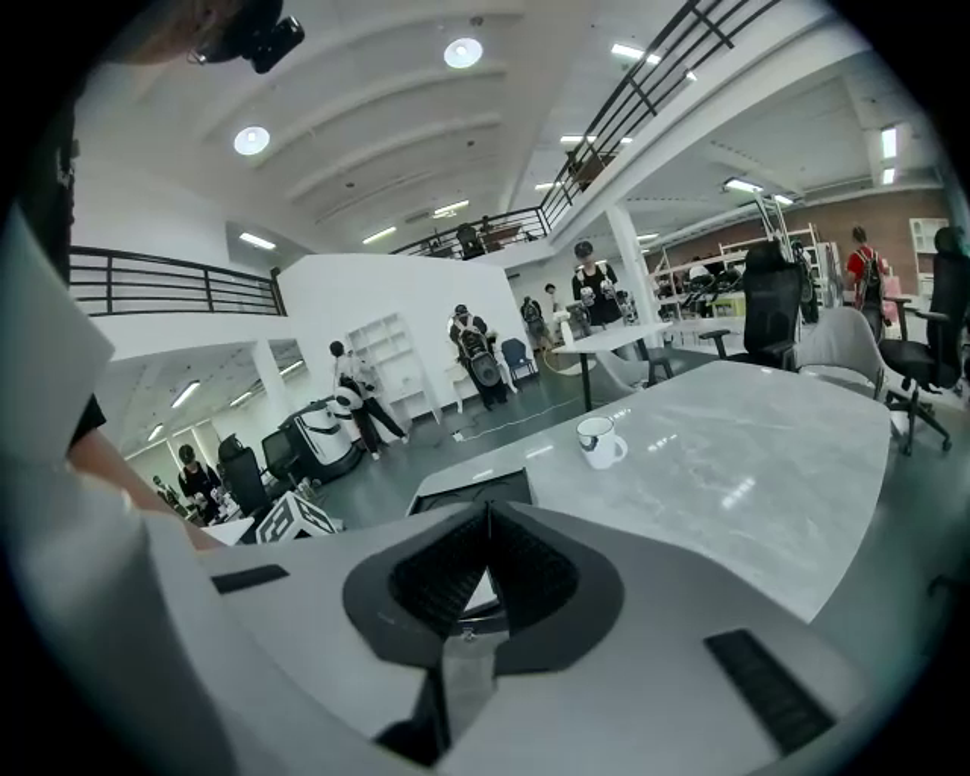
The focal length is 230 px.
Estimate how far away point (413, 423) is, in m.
4.033
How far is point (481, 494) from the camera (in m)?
0.429
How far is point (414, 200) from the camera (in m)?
5.800
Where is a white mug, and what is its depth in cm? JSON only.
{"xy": [602, 441], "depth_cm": 42.7}
